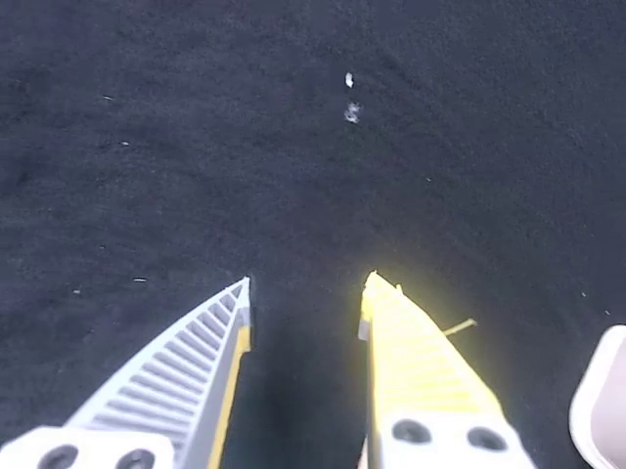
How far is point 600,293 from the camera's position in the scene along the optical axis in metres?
0.226

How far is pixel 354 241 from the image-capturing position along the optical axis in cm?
18.6

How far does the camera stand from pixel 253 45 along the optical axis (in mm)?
191

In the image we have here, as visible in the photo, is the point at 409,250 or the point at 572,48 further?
the point at 572,48

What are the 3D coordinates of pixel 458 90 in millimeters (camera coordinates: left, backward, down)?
(-80, -228, -70)

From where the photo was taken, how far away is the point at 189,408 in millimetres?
82

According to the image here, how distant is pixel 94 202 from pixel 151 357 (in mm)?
81

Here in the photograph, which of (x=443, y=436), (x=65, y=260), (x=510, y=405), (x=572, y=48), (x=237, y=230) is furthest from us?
(x=572, y=48)

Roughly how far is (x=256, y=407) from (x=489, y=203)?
0.470 feet

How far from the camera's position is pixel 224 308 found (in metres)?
0.117

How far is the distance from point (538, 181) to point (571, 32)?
0.114 meters

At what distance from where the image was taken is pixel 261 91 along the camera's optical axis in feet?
0.616

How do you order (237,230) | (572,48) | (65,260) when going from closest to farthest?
(65,260) < (237,230) < (572,48)

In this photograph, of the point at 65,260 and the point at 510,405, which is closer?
the point at 65,260

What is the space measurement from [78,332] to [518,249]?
19.2 centimetres

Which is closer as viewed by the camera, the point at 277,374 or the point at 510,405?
the point at 277,374

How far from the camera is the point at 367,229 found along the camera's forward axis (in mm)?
190

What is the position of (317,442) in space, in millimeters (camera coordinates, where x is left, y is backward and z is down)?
(-6, -162, 77)

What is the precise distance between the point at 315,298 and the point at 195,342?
79 millimetres

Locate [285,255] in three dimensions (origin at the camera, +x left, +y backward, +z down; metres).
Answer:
(0.006, -0.175, 0.011)

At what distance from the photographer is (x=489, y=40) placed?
0.804ft

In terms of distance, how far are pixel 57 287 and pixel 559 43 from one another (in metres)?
0.294

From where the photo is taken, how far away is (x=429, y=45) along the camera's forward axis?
0.748ft
